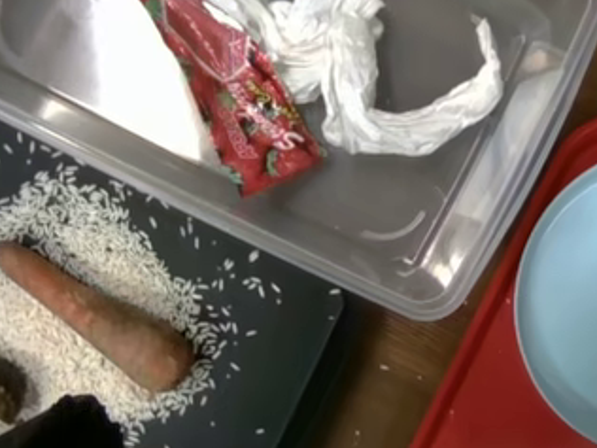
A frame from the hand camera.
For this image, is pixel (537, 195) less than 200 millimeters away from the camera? No.
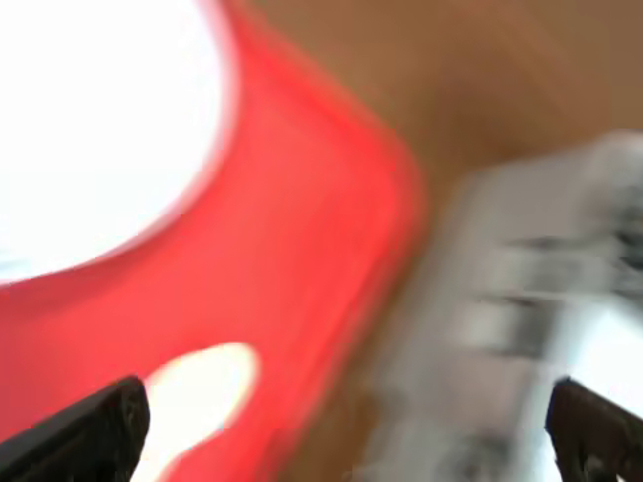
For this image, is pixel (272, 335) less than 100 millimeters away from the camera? No.
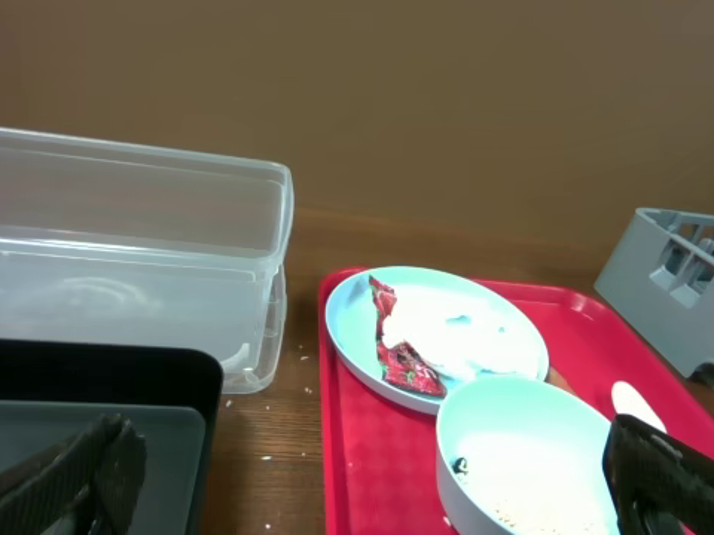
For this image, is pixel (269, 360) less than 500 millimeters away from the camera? Yes.
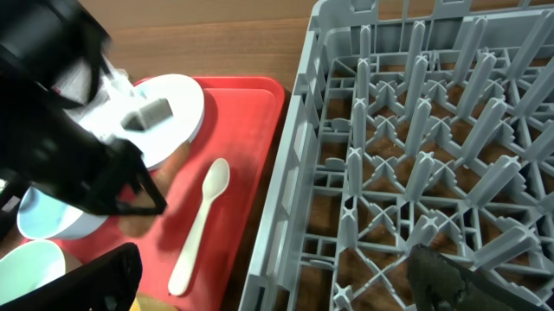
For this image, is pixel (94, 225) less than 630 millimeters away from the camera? Yes.
